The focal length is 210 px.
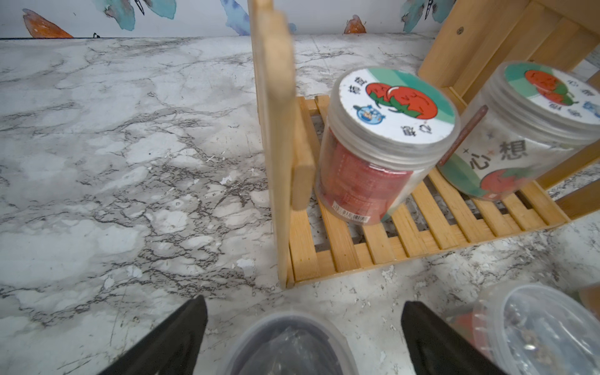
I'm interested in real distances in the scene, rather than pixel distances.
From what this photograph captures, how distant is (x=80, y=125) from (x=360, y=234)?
33.1 centimetres

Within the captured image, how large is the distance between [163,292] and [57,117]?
24.9 centimetres

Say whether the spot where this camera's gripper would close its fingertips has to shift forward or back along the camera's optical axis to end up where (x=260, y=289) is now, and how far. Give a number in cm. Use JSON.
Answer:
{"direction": "forward", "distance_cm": 7.6}

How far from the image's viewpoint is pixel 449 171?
21.2 cm

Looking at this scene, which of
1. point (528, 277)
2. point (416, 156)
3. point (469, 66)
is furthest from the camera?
point (469, 66)

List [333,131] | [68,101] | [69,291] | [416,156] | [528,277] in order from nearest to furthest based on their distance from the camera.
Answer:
[416,156] → [333,131] → [69,291] → [528,277] → [68,101]

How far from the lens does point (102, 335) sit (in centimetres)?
14.8

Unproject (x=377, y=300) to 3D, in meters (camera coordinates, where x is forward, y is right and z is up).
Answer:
(0.174, 0.061, -0.085)

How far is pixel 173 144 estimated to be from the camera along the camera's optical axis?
0.785 feet

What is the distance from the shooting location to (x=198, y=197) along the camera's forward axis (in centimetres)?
20.8

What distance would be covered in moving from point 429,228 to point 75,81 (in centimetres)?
46.0

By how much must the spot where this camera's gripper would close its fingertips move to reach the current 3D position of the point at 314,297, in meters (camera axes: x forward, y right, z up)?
(0.076, 0.010, -0.030)

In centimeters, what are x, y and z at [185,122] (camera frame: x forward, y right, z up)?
(25.9, -14.5, 7.9)

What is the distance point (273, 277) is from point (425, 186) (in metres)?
0.169

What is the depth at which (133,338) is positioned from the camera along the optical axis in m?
0.149

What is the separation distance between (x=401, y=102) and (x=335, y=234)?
104 mm

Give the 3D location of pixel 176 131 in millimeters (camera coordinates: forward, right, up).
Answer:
(250, -151, 67)

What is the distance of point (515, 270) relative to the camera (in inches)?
7.78

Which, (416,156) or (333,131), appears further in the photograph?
(333,131)

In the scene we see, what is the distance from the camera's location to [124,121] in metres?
0.251

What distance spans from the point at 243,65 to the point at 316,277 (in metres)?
0.322

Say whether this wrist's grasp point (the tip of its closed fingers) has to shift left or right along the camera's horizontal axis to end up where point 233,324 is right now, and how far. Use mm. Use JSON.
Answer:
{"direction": "left", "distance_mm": 52}

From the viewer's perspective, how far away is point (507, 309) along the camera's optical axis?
0.119 meters

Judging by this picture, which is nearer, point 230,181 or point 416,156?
point 416,156

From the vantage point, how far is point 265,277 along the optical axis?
17.6 centimetres

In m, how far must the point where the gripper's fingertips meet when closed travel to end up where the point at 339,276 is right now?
0.082

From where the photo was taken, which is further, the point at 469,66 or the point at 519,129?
the point at 469,66
